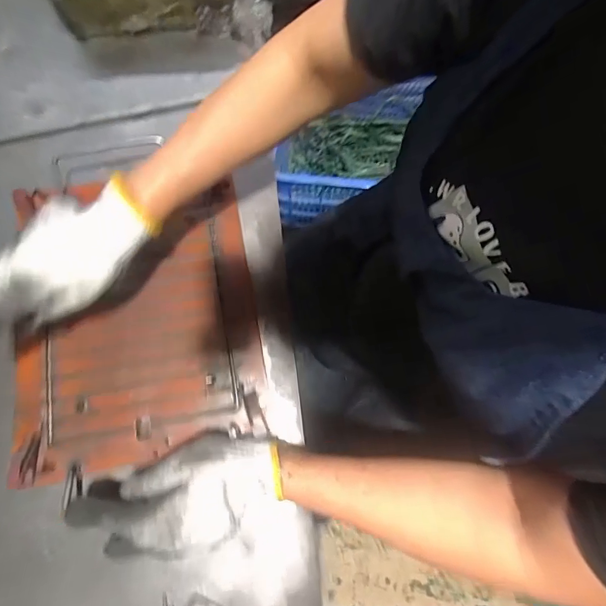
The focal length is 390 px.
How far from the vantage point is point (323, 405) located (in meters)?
0.67

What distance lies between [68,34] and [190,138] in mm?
370

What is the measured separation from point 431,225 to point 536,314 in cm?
8.8

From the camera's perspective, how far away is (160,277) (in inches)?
16.30

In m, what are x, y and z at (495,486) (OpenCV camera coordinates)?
(0.136, 0.128, 0.305)

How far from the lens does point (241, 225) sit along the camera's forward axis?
44.4 centimetres

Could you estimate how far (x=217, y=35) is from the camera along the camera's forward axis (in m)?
0.49

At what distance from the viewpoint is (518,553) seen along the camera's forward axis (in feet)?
0.91

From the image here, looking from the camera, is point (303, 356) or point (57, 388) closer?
point (57, 388)

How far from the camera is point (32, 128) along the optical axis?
46.2 centimetres

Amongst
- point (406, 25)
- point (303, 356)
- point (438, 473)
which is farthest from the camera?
point (303, 356)

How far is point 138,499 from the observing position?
1.106 ft

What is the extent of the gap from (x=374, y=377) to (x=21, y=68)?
616mm

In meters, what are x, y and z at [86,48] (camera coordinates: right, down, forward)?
(-0.292, -0.344, 0.482)

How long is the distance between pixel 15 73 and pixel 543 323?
652 millimetres

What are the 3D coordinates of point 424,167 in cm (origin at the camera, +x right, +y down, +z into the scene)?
(8.5, -9.6, 27.3)

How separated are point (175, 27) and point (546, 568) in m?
0.66

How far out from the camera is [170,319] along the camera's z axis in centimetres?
41.0

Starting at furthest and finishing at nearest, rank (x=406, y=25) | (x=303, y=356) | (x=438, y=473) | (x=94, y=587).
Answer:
(x=303, y=356) > (x=94, y=587) > (x=438, y=473) > (x=406, y=25)

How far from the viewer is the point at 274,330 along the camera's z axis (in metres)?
0.43

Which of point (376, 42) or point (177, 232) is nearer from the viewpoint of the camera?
point (376, 42)

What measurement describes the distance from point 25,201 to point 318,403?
510 mm

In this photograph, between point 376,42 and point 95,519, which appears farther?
point 95,519
